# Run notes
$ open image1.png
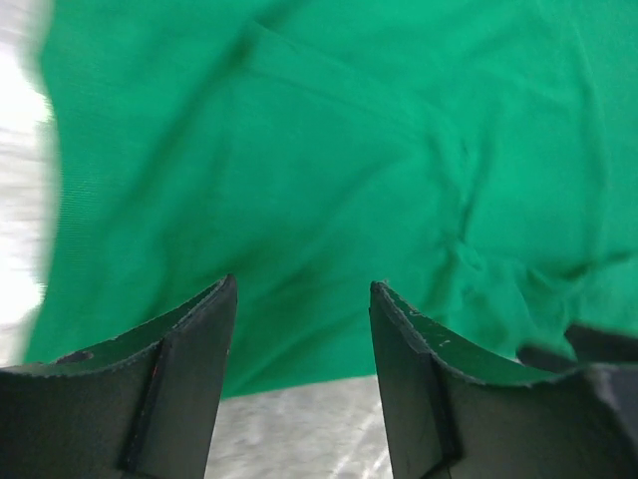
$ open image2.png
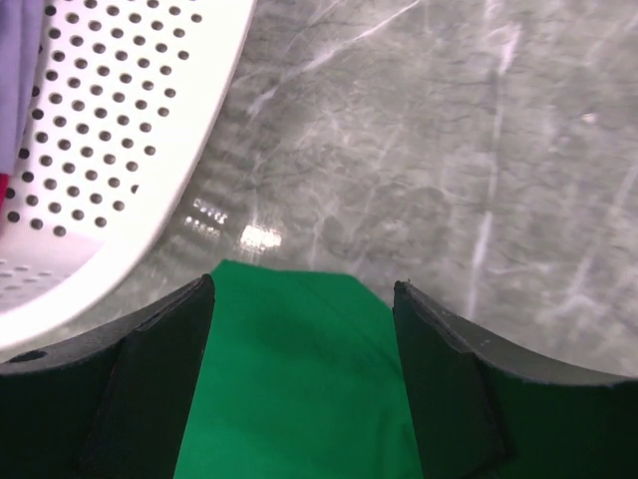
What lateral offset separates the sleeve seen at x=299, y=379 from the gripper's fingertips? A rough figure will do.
4 mm to the left

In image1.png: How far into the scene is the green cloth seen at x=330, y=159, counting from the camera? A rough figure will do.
230 mm

